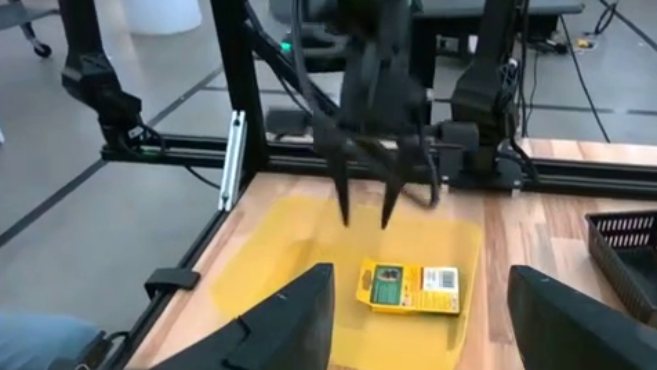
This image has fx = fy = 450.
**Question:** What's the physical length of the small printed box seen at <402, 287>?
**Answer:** It measures roughly 11.2 centimetres.

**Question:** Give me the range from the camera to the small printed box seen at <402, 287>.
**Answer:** 51.7 centimetres from the camera.

